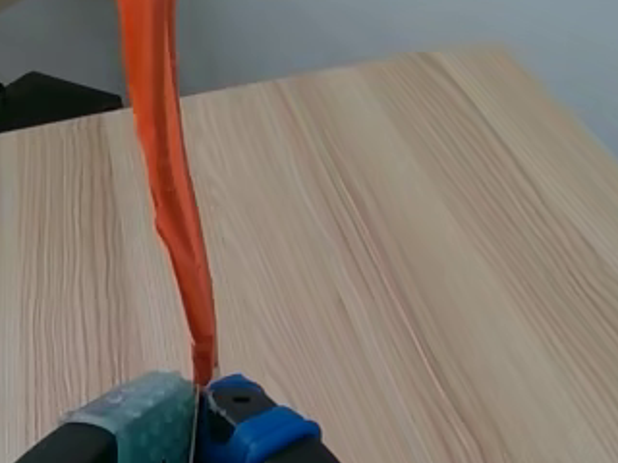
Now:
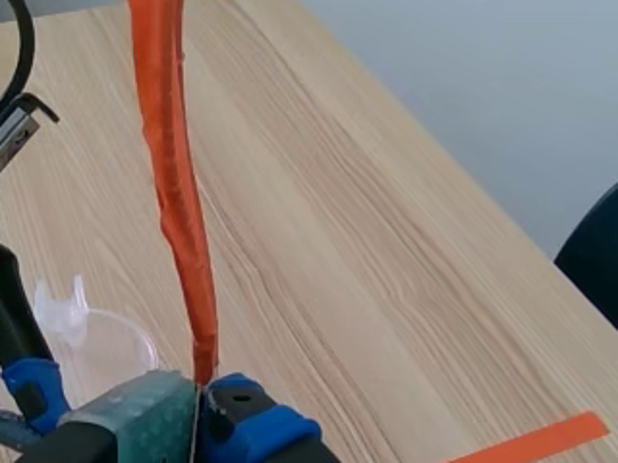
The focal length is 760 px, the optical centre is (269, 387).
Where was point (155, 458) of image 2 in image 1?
on the gripper
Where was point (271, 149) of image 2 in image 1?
[488, 259]
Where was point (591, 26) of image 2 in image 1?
out of view
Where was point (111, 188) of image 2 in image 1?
[289, 307]
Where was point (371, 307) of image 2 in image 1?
out of view
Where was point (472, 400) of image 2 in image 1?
out of view
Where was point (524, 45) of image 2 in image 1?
out of view
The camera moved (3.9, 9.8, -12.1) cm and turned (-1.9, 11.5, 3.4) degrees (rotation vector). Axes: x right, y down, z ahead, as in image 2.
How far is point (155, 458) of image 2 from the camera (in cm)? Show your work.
Same point in image 1: it moves with the camera, so can't triangulate
Estimated depth ~ 11.0 cm
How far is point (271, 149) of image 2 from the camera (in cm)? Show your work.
Same point in image 1: (488, 259)
Lens distortion: small
Corrected for the turn = (488, 259) rotated by (1.9, -11.5, -3.4) degrees = (322, 230)
Disparity in y = 230 - 149 = 81 px
Pixels from centre = 230 - 387 = -157 px
Depth = (focal length * move down - pixels from centre * move ahead) / disparity = (760 * 9.8 - (-157) * (-12.1)) / 81 = (7448 - 1899.7) / 81 = 5548.3 / 81 = 68.5 cm
